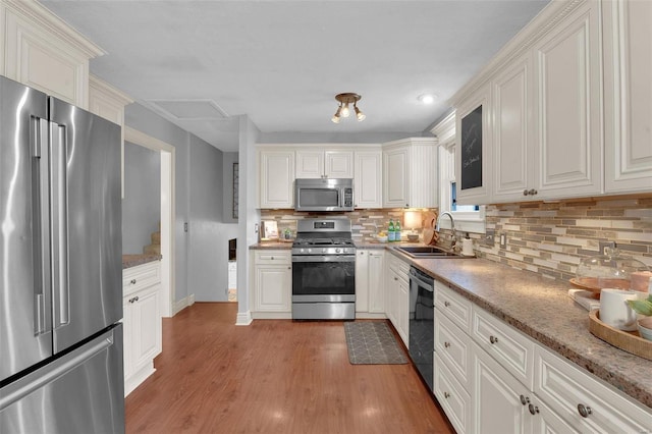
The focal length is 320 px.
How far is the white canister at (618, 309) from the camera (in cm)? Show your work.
Edge pixels: (617, 289), (617, 329)
Actual span ≈ 12.1 cm
Span in pixels = 329 - 289 = 40 px
Depth = focal length × actual span / span in pixels = 320 × 12.1 / 40 = 96.8 cm
